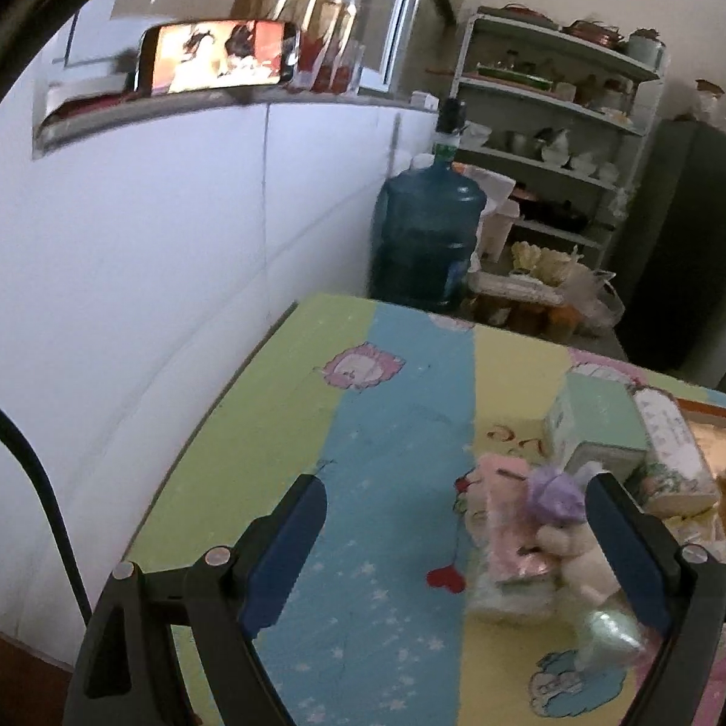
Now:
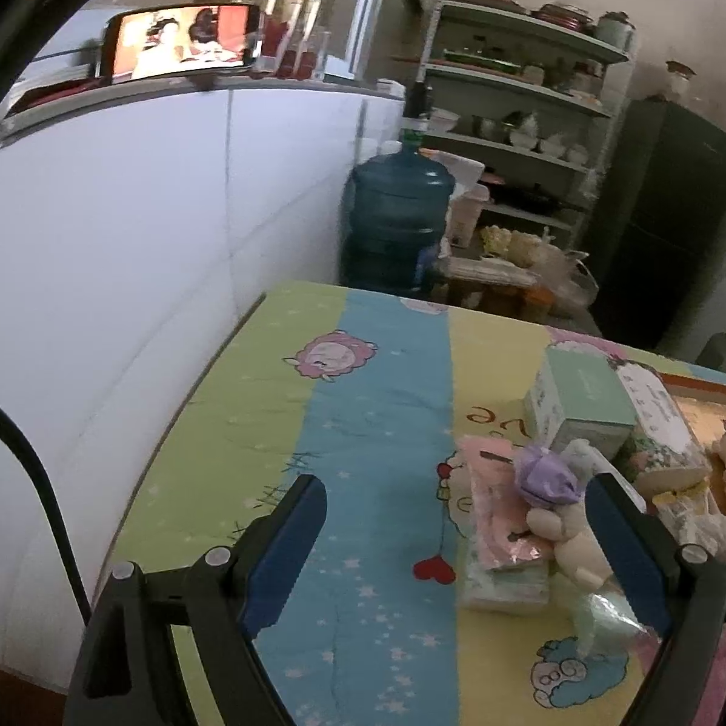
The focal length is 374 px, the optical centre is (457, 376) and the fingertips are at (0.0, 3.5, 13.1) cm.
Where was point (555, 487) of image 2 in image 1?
[566, 507]
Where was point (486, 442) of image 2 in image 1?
[504, 459]
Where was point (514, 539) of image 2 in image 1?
[523, 553]
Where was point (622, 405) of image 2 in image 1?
[637, 430]
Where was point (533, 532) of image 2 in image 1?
[542, 548]
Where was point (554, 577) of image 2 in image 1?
[560, 592]
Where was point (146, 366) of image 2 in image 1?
[178, 370]
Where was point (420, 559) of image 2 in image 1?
[433, 568]
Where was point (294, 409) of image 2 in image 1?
[321, 418]
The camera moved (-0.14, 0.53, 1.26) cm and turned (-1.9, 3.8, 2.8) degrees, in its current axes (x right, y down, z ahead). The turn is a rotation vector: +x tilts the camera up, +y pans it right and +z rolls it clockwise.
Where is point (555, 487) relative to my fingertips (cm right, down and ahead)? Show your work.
Match in image 1: (566, 507)
Lens distortion: too large to triangulate
Depth by eye: about 20.9 cm
Right of the camera: about 5.8 cm
Down from the camera: about 6.5 cm
Offset = (right, down, depth) - fingertips = (5.8, 6.5, 20.9) - (0.0, 3.5, 13.1) = (5.8, 3.0, 7.8) cm
Between the fingers? no
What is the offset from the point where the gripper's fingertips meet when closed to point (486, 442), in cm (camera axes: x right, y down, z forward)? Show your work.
Match in image 1: (504, 459)
Lens distortion: small
Corrected for the turn = (504, 459) rotated by (1.9, -3.8, -2.8) degrees = (482, 444)
Parallax in x = 482 - 486 = -4 px, too small to triangulate
Depth by eye: about 25.4 cm
Right of the camera = (x - centre x) * depth / focal length = (486 - 457) * 25.4 / 374 = 2.0 cm
Down from the camera = (y - centre y) * depth / focal length = (442 - 376) * 25.4 / 374 = 4.5 cm
Offset = (right, down, depth) - fingertips = (2.0, 4.5, 25.4) - (0.0, 3.5, 13.1) = (2.0, 1.0, 12.3) cm
Between the fingers? no
